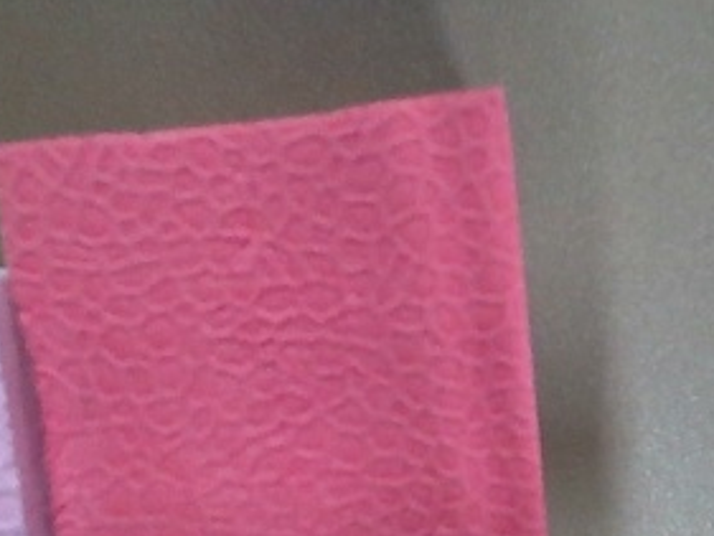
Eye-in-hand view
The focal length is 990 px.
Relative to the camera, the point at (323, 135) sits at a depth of 11 centimetres.
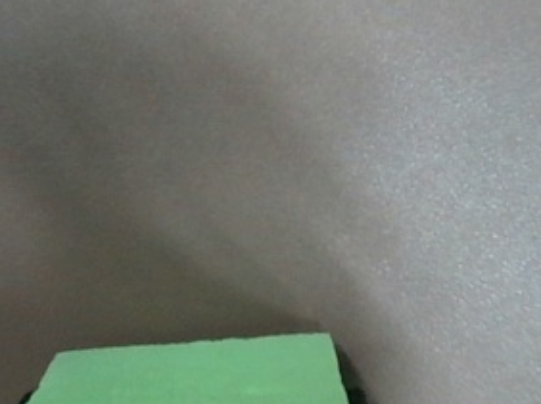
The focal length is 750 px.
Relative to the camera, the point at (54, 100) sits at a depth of 16 centimetres.
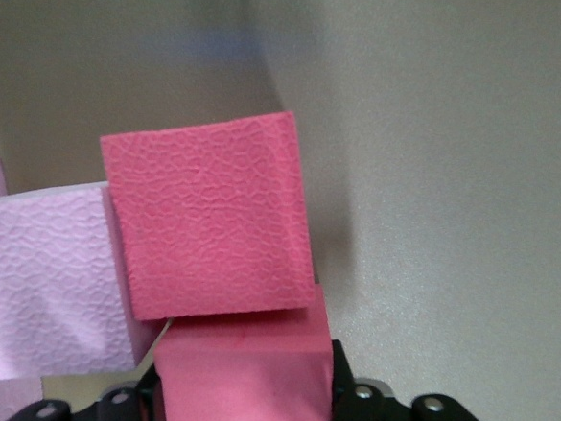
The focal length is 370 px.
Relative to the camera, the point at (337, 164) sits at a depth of 17 centimetres.
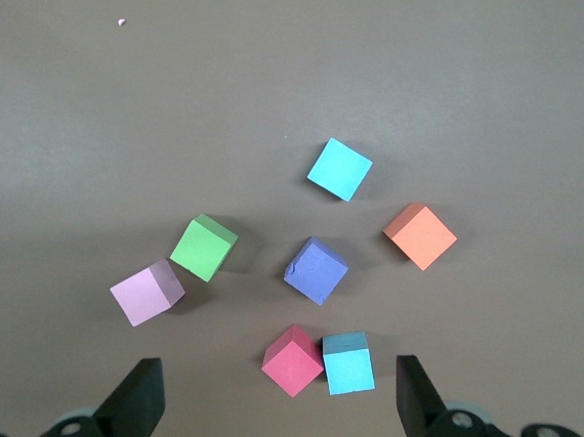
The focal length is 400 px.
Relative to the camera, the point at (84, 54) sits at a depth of 54 centimetres.
